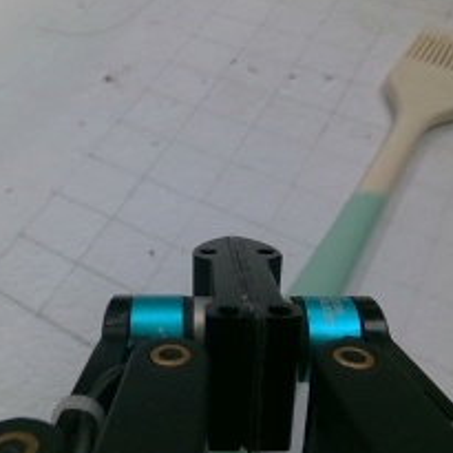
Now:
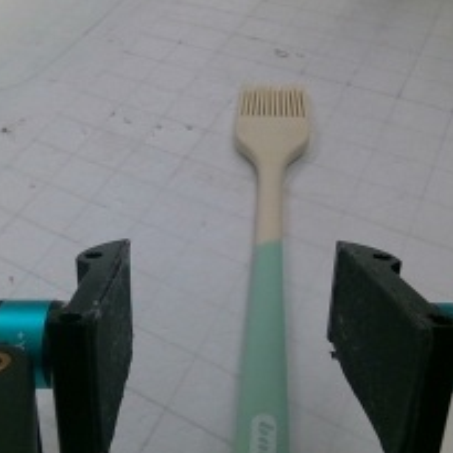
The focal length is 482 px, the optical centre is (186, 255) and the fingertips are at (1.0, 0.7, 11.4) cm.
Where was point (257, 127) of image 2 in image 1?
[414, 77]
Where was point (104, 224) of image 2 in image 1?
[252, 189]
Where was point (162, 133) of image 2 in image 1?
[298, 84]
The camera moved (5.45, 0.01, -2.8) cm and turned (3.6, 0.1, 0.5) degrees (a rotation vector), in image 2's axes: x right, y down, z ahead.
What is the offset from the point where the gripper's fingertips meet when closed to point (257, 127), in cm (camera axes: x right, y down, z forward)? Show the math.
In image 1: (414, 77)
Lens distortion: small
Corrected for the turn = (414, 77) rotated by (-3.6, -0.1, -0.5) degrees = (407, 109)
Parallax in x = 407 - 257 = 150 px
Pixels from centre = 407 - 186 = 221 px
Depth = (focal length · move right - pixels from centre · move ahead) / parallax = (482 · 5.45 - 221 · (-2.8)) / 150 = (2626.9 - (-618.8)) / 150 = 3245.7 / 150 = 21.6 cm
Right of the camera = (x - centre x) · depth / focal length = (257 - 186) · 21.6 / 482 = 3.2 cm
Down from the camera = (y - centre y) · depth / focal length = (127 - 255) · 21.6 / 482 = -5.7 cm
Offset = (right, down, depth) - fingertips = (3.2, -5.7, 21.6) - (1.0, 0.7, 11.4) = (2.2, -6.4, 10.2) cm
Between the fingers? no
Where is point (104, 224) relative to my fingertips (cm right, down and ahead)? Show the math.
In image 1: (252, 189)
Lens distortion: small
Corrected for the turn = (252, 189) rotated by (-3.6, -0.1, -0.5) degrees = (250, 219)
Parallax in x = 250 - 104 = 146 px
Pixels from centre = 250 - 186 = 64 px
Depth = (focal length · move right - pixels from centre · move ahead) / parallax = (482 · 5.45 - 64 · (-2.8)) / 146 = (2626.9 - (-179.2)) / 146 = 2806.1 / 146 = 19.2 cm
Right of the camera = (x - centre x) · depth / focal length = (104 - 186) · 19.2 / 482 = -3.3 cm
Down from the camera = (y - centre y) · depth / focal length = (224 - 255) · 19.2 / 482 = -1.2 cm
Offset = (right, down, depth) - fingertips = (-3.3, -1.2, 19.2) - (1.0, 0.7, 11.4) = (-4.3, -1.9, 7.8) cm
Between the fingers? no
